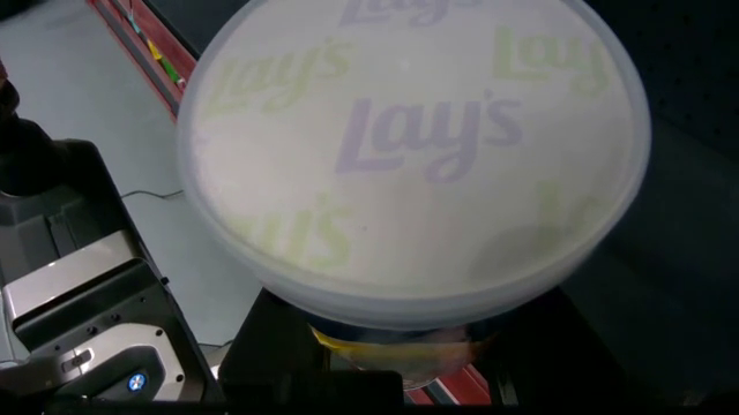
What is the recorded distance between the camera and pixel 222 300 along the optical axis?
1222mm

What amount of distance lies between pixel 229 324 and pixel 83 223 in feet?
2.51

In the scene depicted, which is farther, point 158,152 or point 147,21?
point 158,152

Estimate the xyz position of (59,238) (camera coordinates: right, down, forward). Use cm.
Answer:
(-40.0, 3.7, 48.7)

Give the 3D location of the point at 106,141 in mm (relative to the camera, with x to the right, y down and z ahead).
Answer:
(-1060, -275, 1524)

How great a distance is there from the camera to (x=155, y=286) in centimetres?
48.4

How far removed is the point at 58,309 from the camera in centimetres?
44.3

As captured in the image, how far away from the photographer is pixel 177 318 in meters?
0.46

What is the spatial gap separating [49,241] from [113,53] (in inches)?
66.80

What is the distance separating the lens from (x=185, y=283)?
126.6 centimetres

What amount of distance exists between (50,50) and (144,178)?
1.03 m

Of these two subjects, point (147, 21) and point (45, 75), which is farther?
point (45, 75)

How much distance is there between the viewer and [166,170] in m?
1.43

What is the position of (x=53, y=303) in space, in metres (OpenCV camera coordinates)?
(-0.371, 0.112, 0.443)

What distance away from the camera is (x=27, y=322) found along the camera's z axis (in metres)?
0.43

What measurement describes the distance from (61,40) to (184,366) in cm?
218.0

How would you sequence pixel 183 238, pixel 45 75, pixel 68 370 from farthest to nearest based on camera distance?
pixel 45 75, pixel 183 238, pixel 68 370

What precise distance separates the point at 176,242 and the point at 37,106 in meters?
1.00

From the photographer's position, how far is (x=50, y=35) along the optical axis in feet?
6.14

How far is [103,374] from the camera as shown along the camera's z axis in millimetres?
426

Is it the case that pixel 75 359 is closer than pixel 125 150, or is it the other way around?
pixel 75 359

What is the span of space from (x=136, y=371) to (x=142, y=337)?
0.04 m

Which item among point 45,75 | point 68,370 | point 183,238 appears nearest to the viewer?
point 68,370
